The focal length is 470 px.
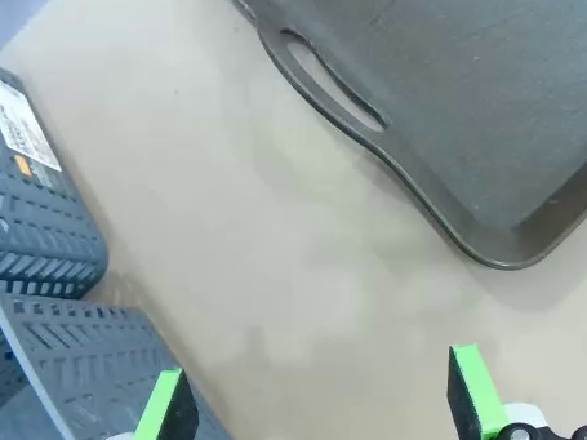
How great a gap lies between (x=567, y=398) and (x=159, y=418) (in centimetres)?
22.1

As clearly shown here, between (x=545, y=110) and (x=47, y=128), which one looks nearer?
(x=545, y=110)

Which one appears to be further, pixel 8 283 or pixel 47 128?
pixel 47 128

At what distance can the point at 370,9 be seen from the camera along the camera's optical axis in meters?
0.265

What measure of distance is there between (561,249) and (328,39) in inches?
7.12

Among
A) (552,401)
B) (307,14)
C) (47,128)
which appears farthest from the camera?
(47,128)

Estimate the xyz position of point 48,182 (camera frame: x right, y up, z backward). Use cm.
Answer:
(-14.7, 2.4, -25.6)

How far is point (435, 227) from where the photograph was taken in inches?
9.55

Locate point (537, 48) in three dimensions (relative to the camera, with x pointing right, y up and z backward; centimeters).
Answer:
(14.5, 10.3, -24.1)

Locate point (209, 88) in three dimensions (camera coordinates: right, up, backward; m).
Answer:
(-0.052, 0.083, -0.285)

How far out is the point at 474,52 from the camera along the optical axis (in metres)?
0.249

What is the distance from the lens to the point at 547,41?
9.45 inches

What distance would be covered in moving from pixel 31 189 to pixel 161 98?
0.104 metres

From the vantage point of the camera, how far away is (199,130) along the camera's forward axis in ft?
0.925

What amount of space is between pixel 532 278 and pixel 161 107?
0.803 feet

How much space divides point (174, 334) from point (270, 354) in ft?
0.195

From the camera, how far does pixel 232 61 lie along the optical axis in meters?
0.284

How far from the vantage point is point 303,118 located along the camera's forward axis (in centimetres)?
26.8

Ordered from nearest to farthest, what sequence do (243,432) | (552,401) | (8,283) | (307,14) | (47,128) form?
(8,283), (552,401), (243,432), (307,14), (47,128)

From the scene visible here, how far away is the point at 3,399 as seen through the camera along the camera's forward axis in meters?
0.268

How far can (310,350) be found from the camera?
0.818ft

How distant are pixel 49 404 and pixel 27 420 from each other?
184 millimetres

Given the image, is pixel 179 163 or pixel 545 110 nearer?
pixel 545 110
